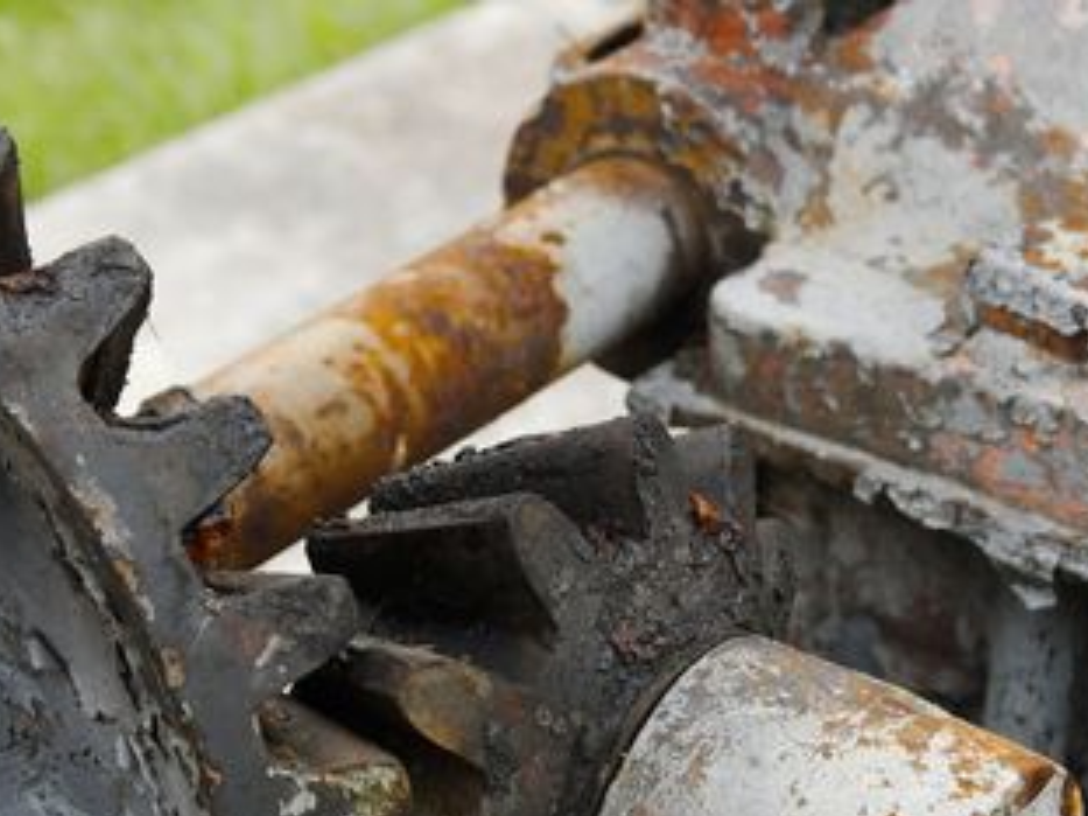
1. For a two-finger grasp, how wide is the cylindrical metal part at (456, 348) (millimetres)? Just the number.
66
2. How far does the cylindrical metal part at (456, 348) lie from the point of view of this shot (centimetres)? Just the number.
182.5
